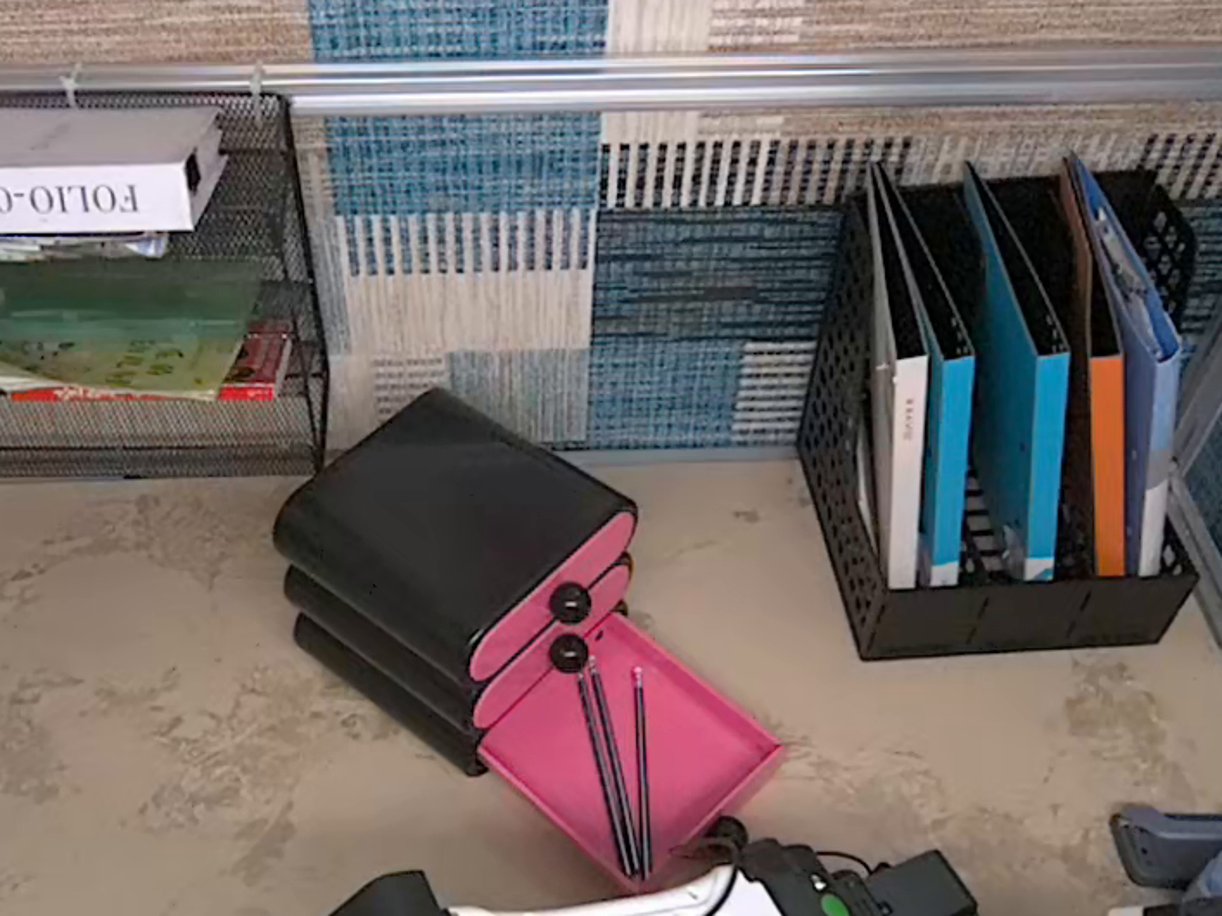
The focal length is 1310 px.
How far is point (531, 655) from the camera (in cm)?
94.9
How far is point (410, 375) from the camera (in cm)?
119.3
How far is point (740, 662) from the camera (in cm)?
107.6
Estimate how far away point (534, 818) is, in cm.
96.0
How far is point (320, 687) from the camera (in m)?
1.069
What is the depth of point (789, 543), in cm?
117.3
